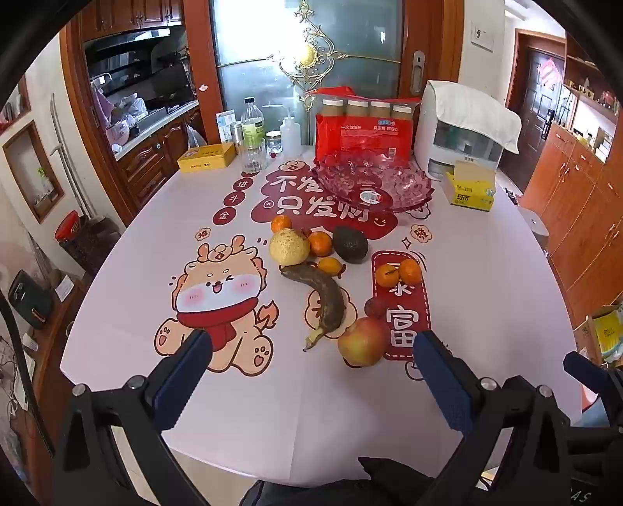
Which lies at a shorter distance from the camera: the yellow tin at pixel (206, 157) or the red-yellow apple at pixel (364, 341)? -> The red-yellow apple
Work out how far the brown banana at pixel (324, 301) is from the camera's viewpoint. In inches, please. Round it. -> 14 inches
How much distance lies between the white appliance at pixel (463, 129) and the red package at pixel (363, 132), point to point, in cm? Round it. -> 28 centimetres
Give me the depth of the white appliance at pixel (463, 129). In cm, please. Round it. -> 46 centimetres
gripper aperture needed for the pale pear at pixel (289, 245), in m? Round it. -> 0.06 metres
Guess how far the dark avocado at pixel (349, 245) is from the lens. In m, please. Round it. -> 0.39 metres
